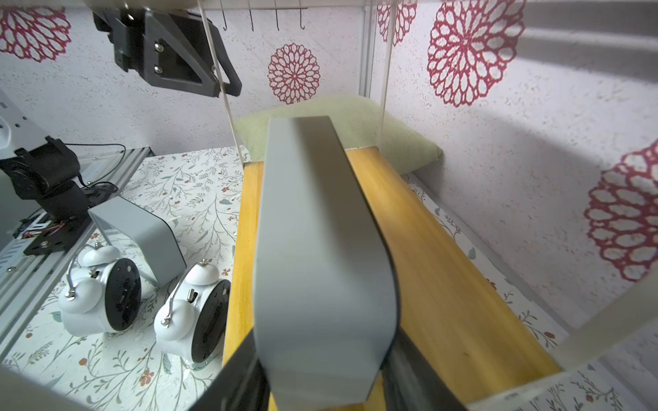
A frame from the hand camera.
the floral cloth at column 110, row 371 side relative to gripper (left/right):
Left
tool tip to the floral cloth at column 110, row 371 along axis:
0.100 meters
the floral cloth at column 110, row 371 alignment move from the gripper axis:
0.267 meters to the left, 0.213 meters down
